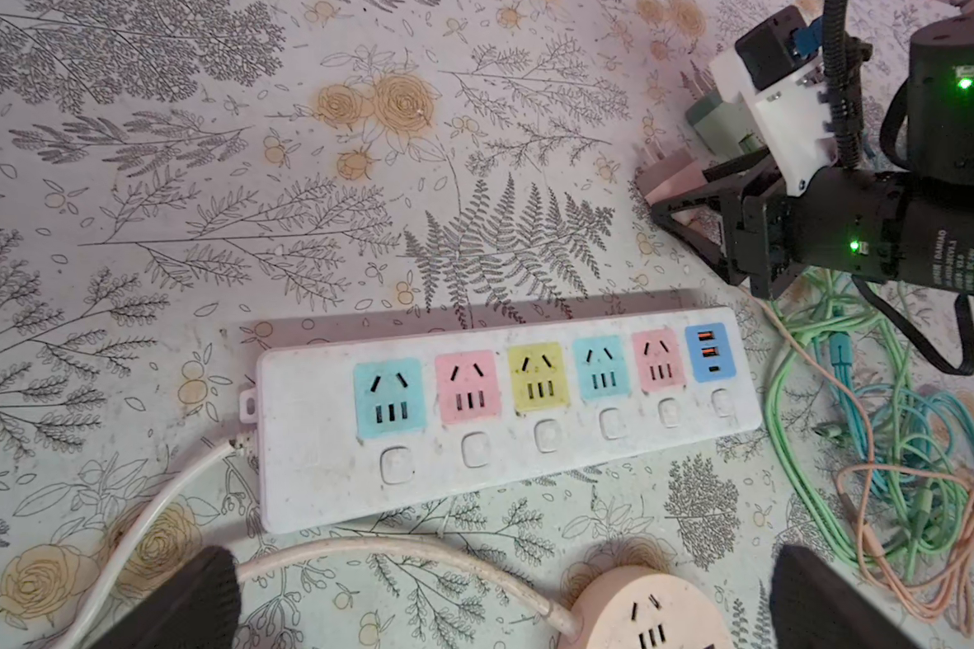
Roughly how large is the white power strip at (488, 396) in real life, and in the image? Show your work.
True size: about 29.6 cm
Opposite edges: (258, 445), (741, 343)
Size in pixels = sqrt((741 - 258)^2 + (445 - 343)^2) = 494 px
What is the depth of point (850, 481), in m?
0.417
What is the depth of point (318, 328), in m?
0.307
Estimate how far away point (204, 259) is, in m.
0.296
